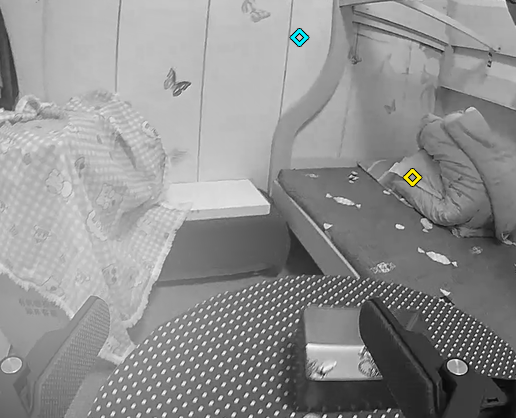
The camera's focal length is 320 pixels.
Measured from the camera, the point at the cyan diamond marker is 1.4 m away.
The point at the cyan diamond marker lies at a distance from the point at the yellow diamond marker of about 0.9 m.
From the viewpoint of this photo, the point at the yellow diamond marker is 1.4 m away.
